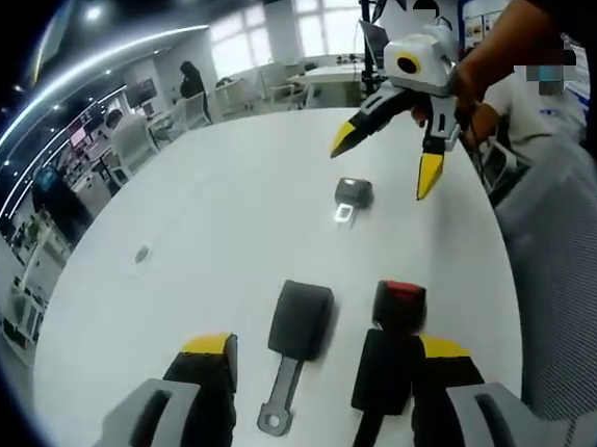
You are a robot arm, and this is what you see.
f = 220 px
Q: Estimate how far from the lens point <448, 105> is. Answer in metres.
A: Maybe 0.181 metres.
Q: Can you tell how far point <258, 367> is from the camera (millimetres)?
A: The depth is 186 millimetres.
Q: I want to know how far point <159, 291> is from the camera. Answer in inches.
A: Depth: 10.9 inches.
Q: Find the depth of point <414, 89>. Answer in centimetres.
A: Point <414, 89> sits about 20.3 centimetres away.
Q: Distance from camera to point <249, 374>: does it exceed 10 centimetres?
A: yes
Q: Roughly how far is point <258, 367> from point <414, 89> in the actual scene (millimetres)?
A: It comes to 357 millimetres.
